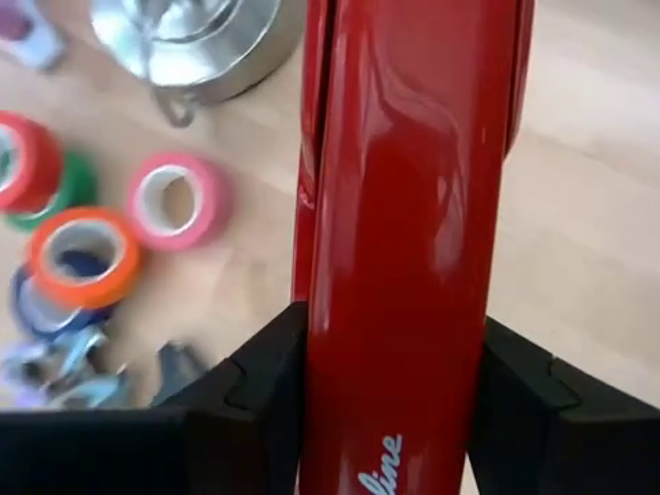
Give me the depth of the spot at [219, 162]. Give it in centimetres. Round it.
It's roughly 30 centimeters from the lens.
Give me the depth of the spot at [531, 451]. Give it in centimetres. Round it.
It's roughly 6 centimeters from the lens.
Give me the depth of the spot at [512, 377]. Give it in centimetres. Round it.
It's roughly 7 centimeters from the lens.
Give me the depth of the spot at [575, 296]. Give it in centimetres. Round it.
It's roughly 25 centimeters from the lens.
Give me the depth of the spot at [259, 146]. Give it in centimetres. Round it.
It's roughly 29 centimeters from the lens.
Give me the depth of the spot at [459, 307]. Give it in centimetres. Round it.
It's roughly 8 centimeters from the lens.
